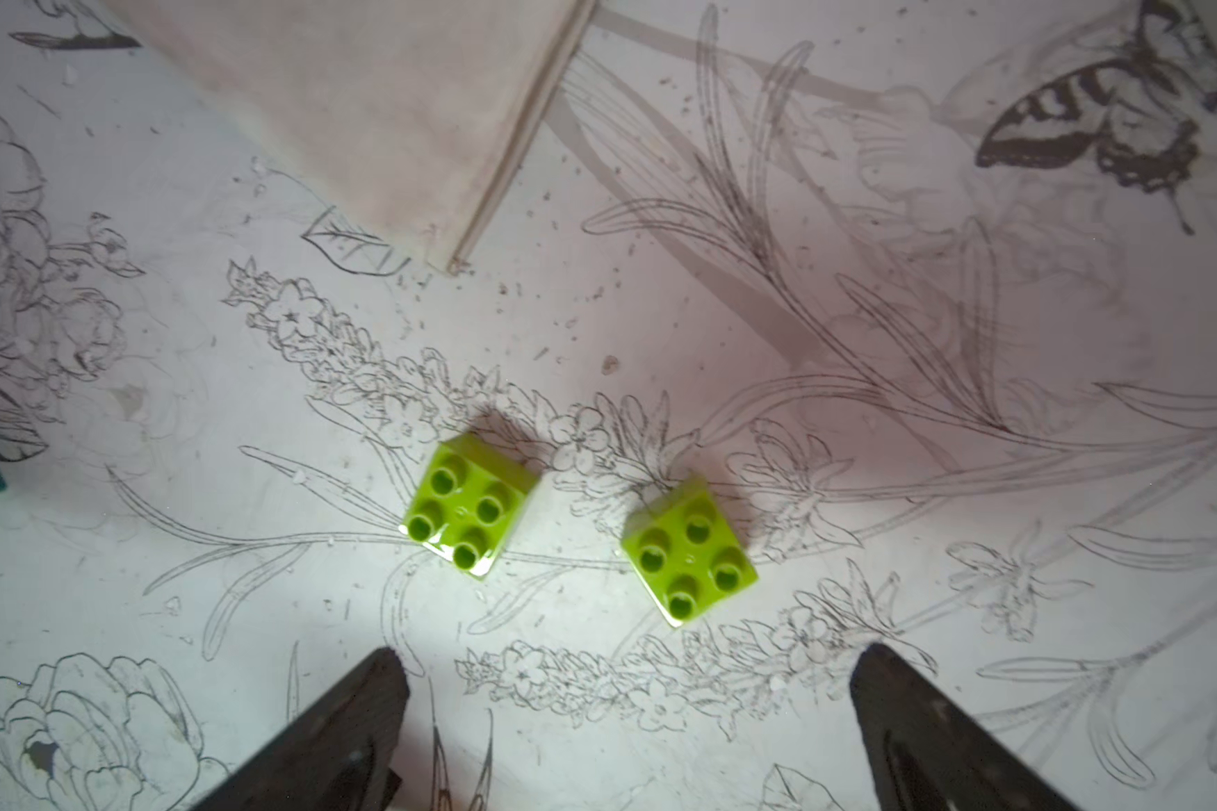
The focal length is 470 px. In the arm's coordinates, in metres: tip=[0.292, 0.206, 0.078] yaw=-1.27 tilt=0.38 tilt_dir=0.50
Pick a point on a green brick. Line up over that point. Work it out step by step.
Green brick: pixel (678, 540)
Going straight down, the gripper lands at: (643, 573)
Offset right in the image ≈ 0.010 m
Offset up in the image ≈ 0.009 m
Image right, in the arm's axes = (cos(yaw), sin(yaw)) = (cos(-1.27), sin(-1.27)) = (0.296, -0.955)
Image up, in the arm's axes = (-sin(yaw), cos(yaw)) = (0.955, 0.296)
Move = offset right × image right + offset up × image up = 0.010 × (0.296, -0.955) + 0.009 × (0.955, 0.296) = (0.012, -0.007) m
Target = tip + move = (0.292, 0.206) + (0.012, -0.007) = (0.304, 0.199) m
Length of the move = √(0.012² + (-0.007)²) = 0.014 m
Already lined up (within 0.02 m)? 0.014 < 0.02, so yes
